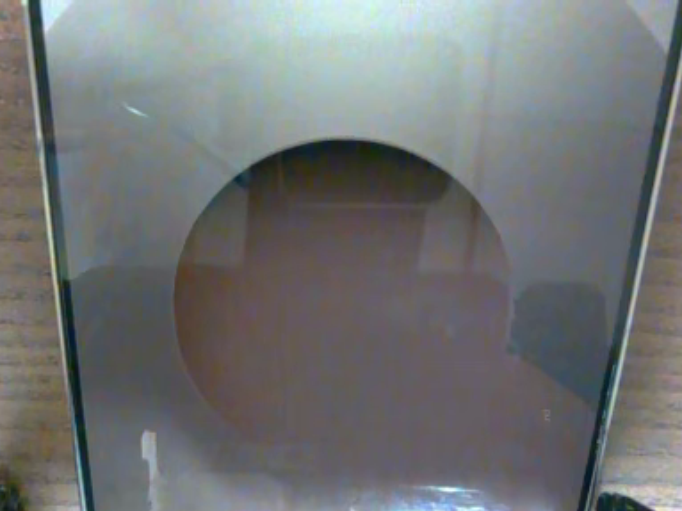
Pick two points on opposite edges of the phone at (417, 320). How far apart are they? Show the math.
True span ≈ 8.4 cm
Endpoints: (61, 320), (629, 320)
Apparent span = 629 - 61 = 568 px
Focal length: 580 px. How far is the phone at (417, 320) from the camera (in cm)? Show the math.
Depth = focal length × true span / apparent span = 580 × 8.4 / 568 = 8.6 cm
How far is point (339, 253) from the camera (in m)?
0.081
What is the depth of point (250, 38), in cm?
7.3
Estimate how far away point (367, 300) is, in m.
0.083
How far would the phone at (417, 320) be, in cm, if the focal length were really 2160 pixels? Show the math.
Depth = focal length × true span / apparent span = 2160 × 8.4 / 568 = 31.9 cm
